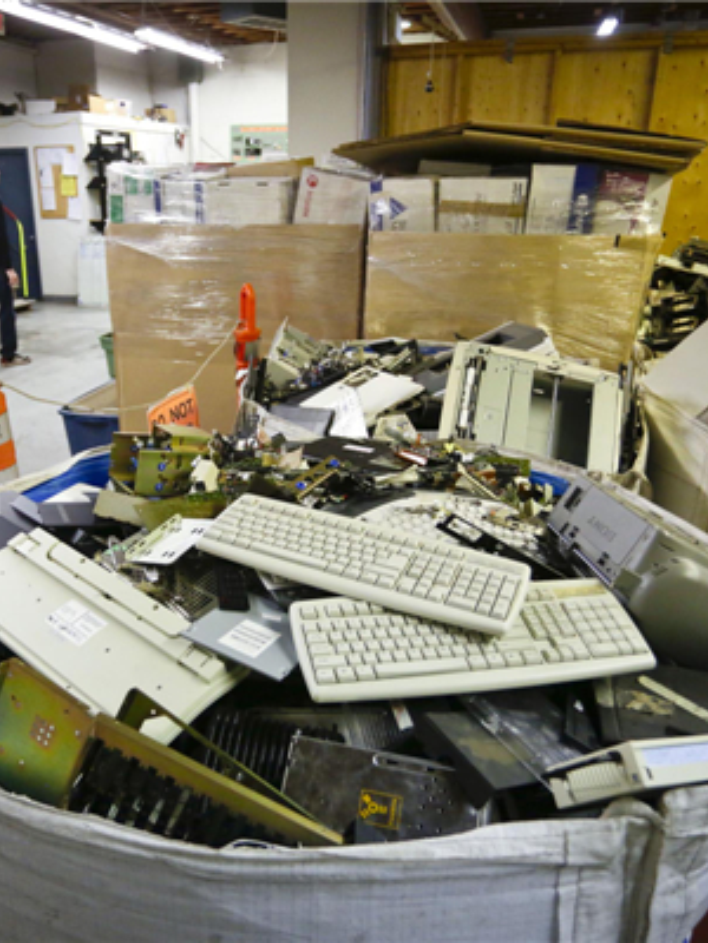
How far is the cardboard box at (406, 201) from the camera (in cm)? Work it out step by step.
Opposite edges: (368, 204), (436, 204)
Real size: about 22.1 cm
Apparent size = 436 - 368 = 68 px
Focal length: about 700 px
Depth = focal length * real size / apparent size = 700 * 22.1 / 68 = 227.5 cm
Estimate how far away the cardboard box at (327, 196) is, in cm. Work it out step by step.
Opposite edges: (296, 195), (370, 195)
Real size: about 25.4 cm
Apparent size = 370 - 296 = 74 px
Depth = focal length * real size / apparent size = 700 * 25.4 / 74 = 240.3 cm
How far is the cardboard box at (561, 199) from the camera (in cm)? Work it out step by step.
Opposite edges: (527, 197), (595, 197)
Real size: about 20.6 cm
Apparent size = 595 - 527 = 68 px
Depth = focal length * real size / apparent size = 700 * 20.6 / 68 = 212.1 cm
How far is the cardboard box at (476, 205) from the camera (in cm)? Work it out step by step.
Opposite edges: (437, 204), (526, 205)
Real size: about 28.1 cm
Apparent size = sqrt((526 - 437)^2 + (205 - 204)^2) = 89 px
Depth = focal length * real size / apparent size = 700 * 28.1 / 89 = 221.0 cm
